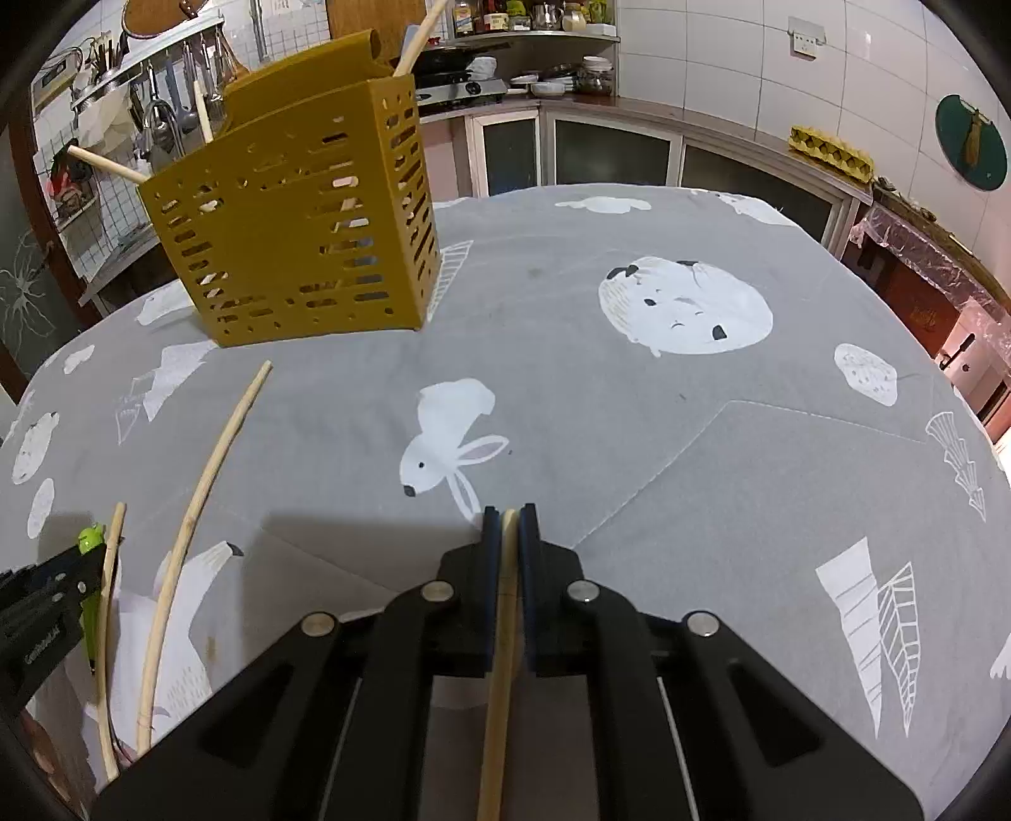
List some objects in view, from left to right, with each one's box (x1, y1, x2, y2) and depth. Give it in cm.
yellow perforated basket: [140, 32, 438, 346], 14.4 cm
gas stove: [416, 78, 507, 114], 90.9 cm
white bowl: [530, 81, 566, 97], 108.1 cm

